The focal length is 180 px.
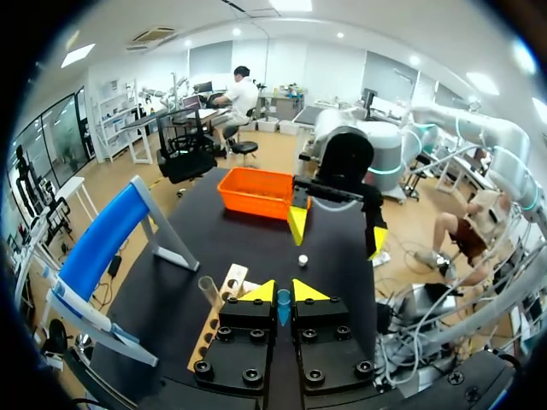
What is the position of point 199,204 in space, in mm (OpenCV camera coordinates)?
(-302, -34, 612)

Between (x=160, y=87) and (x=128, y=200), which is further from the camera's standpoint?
(x=160, y=87)

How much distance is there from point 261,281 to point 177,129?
1728 millimetres

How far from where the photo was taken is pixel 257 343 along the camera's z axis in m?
0.06

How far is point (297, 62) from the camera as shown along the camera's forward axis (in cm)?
351.3

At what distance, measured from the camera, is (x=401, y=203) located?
2.06 m

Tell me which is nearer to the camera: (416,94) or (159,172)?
(159,172)

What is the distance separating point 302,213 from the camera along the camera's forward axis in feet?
0.69

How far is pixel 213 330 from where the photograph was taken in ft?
0.84

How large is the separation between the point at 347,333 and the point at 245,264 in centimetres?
42.4

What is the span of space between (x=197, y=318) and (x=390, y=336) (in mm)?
1082

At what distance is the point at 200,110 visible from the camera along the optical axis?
1949 millimetres

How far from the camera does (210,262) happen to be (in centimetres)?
45.2

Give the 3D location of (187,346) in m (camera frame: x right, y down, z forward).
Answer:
(-0.209, 0.292, 0.279)

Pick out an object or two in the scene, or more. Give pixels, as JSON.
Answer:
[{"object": "blue pipette", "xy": [284, 310]}]

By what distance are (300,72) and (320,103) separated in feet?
5.91

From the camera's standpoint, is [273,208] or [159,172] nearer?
[273,208]

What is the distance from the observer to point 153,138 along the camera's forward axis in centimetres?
326.6
